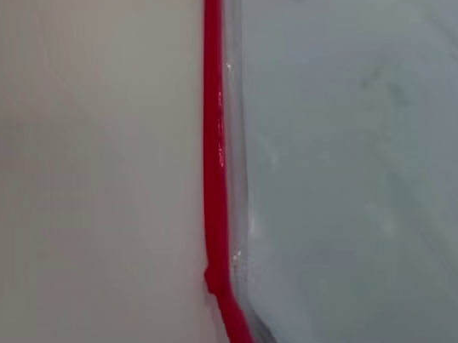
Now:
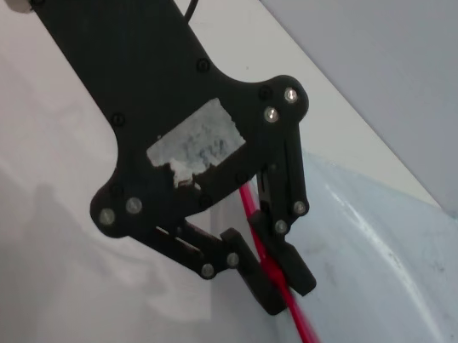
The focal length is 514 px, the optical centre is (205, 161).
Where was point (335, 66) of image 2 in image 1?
out of view
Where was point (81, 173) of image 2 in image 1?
out of view
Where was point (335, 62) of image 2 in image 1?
out of view
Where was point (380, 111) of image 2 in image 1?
out of view
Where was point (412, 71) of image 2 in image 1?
out of view
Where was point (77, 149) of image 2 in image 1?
out of view
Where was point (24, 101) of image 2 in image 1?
out of view
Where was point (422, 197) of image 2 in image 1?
out of view
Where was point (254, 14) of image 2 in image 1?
out of view
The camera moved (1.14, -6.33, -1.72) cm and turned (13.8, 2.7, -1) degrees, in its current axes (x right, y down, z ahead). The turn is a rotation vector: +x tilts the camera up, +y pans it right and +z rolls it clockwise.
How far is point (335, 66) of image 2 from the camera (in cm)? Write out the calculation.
Match in image 1: out of view, so can't triangulate
Estimated depth ≈ 50.5 cm
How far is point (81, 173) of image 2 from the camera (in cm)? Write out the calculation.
Match in image 1: out of view, so can't triangulate
Estimated depth ≈ 32.1 cm
